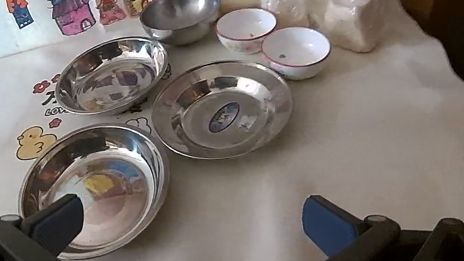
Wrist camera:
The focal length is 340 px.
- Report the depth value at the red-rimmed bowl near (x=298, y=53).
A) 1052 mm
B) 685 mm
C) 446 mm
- C
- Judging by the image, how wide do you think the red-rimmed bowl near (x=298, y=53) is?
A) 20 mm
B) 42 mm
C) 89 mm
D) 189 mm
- C
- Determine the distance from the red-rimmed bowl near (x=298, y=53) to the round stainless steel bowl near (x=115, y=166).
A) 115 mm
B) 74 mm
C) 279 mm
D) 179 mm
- C
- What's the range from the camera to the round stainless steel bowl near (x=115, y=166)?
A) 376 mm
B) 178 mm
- A
